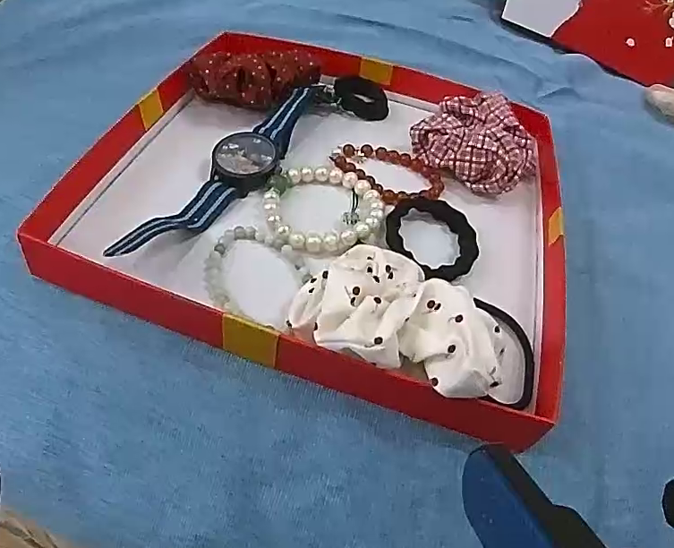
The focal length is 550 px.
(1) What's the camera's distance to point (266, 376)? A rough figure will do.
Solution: 24cm.
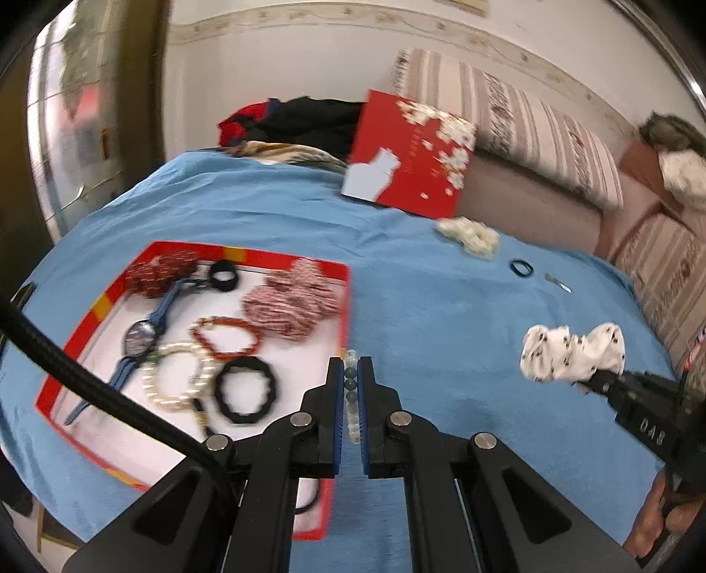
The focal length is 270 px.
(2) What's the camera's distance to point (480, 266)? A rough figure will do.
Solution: 42cm.
